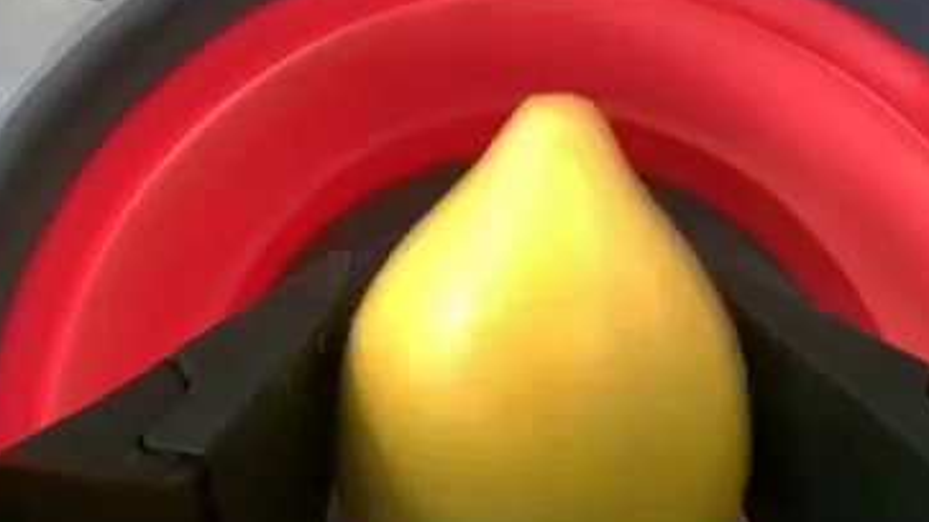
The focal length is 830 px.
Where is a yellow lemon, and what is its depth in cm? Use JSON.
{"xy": [543, 367], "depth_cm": 7.8}
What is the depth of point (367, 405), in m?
0.084
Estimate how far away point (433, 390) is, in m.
0.080
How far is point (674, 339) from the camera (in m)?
0.081
